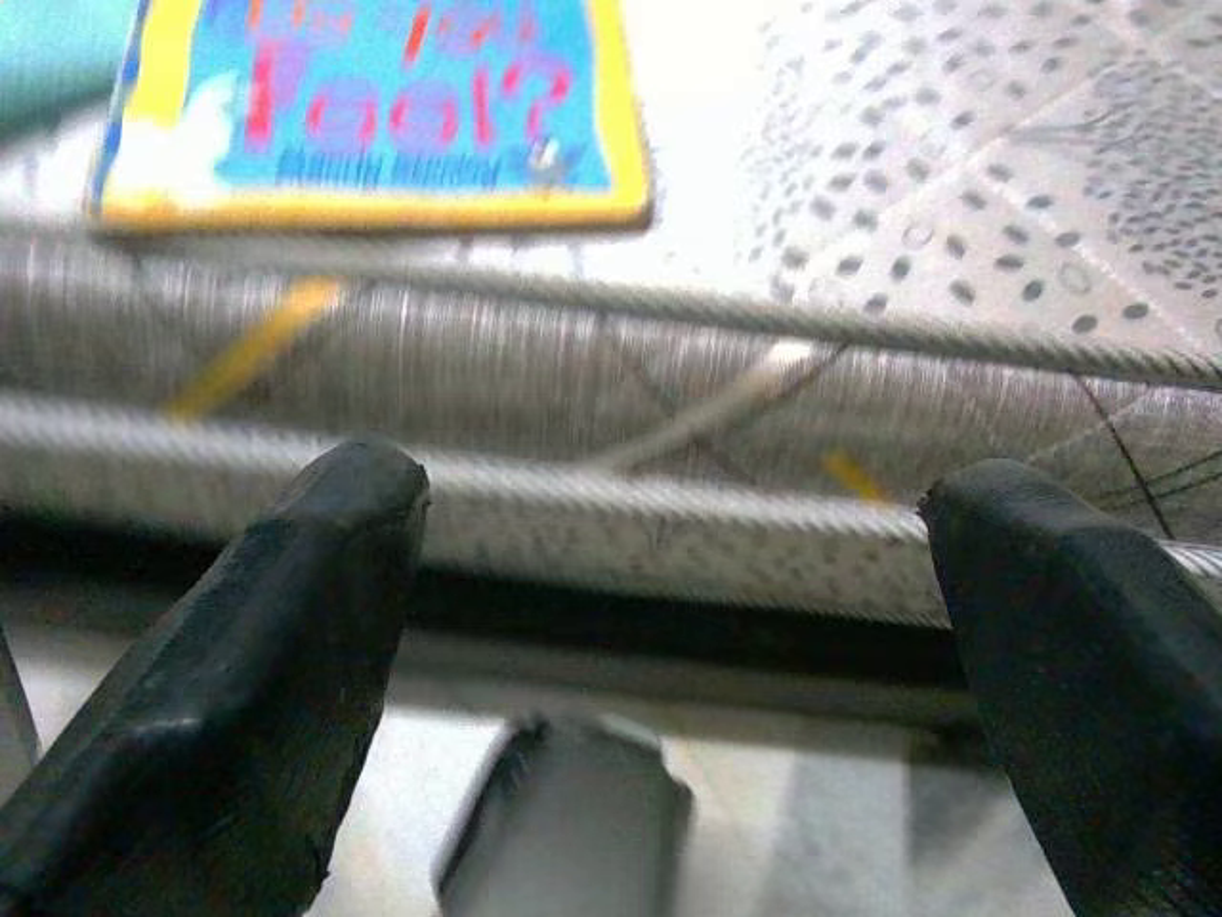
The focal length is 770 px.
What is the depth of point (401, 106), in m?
0.264
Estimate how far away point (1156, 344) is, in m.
0.241
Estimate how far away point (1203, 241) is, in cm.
25.8
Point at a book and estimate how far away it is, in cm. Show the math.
Pixel: (363, 113)
Endpoints: (111, 114), (638, 114)
Apparent size = 638 - 111 = 527 px
Actual size ≈ 17.4 cm
Distance from the camera = focal length * actual size / apparent size = 770 * 17.4 / 527 = 25.4 cm
